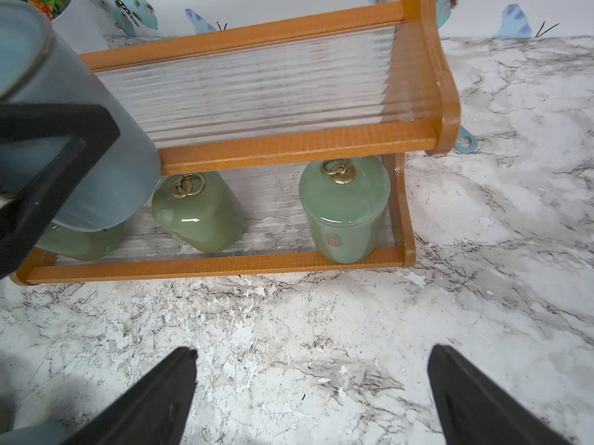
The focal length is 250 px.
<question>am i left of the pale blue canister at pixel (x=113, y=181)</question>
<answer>No.</answer>
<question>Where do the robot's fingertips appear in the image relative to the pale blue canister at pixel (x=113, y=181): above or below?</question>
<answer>Below.</answer>
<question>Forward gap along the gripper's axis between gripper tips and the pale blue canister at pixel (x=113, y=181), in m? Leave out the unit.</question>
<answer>0.073</answer>
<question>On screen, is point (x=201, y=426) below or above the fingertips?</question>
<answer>Below.</answer>
